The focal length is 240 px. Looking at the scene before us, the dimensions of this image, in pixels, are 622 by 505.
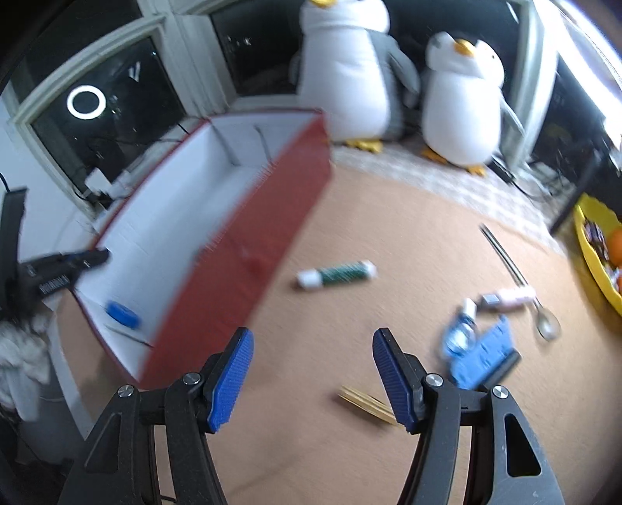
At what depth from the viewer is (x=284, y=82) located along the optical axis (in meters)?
0.436

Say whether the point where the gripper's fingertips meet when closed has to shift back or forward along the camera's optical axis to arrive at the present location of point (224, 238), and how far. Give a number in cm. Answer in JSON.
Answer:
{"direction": "forward", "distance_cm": 2.8}

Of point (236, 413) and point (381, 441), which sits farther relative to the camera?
point (236, 413)

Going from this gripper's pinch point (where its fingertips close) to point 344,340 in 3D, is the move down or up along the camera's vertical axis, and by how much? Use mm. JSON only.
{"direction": "down", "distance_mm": 27}

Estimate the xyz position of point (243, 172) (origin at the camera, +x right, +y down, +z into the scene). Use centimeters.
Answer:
(-11.0, -15.4, 34.7)

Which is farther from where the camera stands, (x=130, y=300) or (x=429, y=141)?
(x=429, y=141)

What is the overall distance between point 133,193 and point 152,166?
0.326m

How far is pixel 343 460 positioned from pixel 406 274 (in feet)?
0.611

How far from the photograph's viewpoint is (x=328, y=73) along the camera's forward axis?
24.9 centimetres

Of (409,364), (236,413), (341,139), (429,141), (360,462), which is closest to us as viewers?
(409,364)

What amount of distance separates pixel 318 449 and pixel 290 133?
34.5 centimetres

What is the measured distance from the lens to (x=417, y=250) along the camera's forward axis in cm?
23.9

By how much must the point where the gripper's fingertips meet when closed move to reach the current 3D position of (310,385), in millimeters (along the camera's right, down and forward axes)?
(-2, 64, 63)

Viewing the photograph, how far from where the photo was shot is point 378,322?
0.211 m

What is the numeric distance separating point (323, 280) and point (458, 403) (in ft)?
0.577

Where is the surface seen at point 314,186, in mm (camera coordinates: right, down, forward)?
(3, -97, 269)

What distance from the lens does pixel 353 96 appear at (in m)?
0.265

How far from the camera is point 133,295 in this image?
0.265 m

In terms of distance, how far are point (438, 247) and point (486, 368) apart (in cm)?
13.7

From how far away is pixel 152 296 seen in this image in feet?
0.857

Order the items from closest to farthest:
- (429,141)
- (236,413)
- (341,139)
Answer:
1. (236,413)
2. (429,141)
3. (341,139)

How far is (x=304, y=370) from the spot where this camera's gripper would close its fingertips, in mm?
88

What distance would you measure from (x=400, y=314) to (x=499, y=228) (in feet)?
0.603

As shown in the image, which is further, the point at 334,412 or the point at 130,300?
the point at 130,300

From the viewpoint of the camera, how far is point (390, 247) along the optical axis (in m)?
0.245

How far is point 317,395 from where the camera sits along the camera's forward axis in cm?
18.7

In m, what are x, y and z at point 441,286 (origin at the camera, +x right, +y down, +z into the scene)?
(0.129, 0.017, 0.215)
